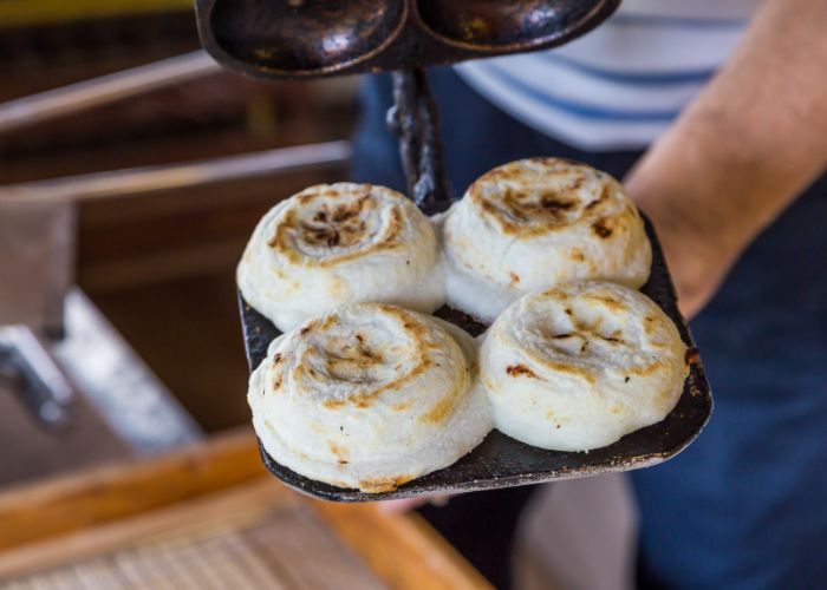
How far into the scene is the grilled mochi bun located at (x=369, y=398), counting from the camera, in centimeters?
roughly 59.0 cm
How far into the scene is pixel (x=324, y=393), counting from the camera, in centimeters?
roughly 59.4 cm
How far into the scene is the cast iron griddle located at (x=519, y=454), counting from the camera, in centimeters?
roughly 60.7 cm
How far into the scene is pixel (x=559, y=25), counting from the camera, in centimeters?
roughly 69.4 cm
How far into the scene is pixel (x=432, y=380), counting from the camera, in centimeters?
roughly 59.4 cm
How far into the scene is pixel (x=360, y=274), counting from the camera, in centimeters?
roughly 63.5 cm
